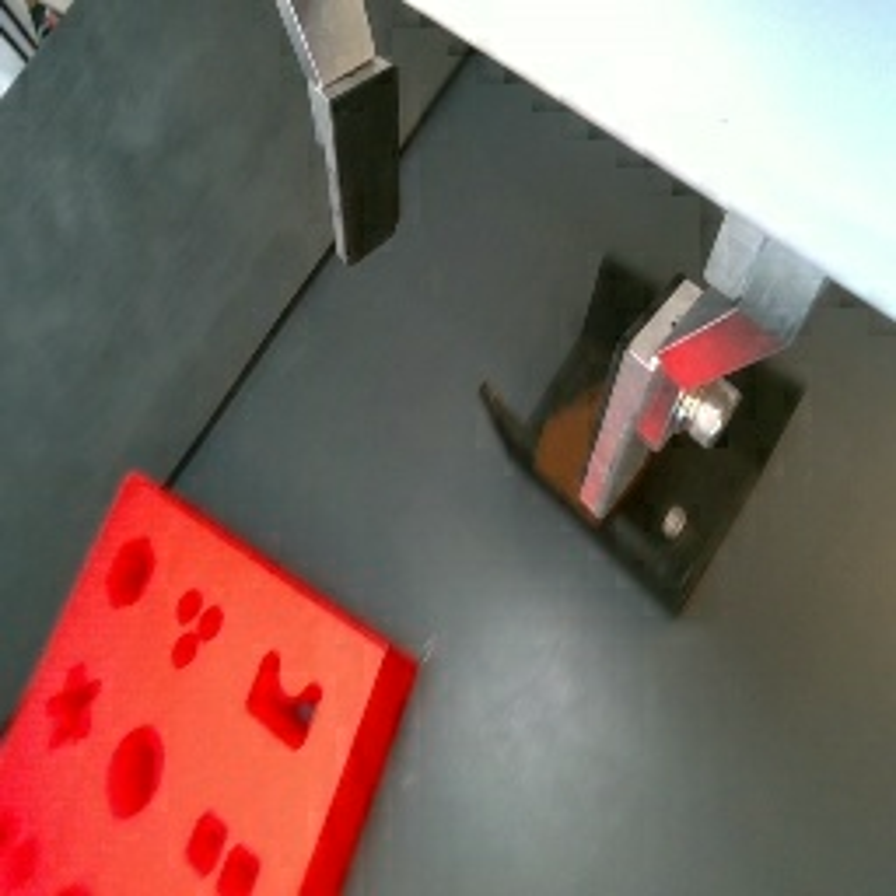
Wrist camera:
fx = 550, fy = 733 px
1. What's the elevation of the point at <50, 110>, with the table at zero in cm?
14.4
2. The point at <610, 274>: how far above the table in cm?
3.3
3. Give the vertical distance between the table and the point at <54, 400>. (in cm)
7.3
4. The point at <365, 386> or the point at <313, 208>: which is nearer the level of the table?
point at <365, 386>
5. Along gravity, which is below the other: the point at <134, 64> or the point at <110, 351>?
point at <110, 351>
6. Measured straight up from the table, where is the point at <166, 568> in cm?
4.9
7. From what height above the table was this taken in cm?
32.1
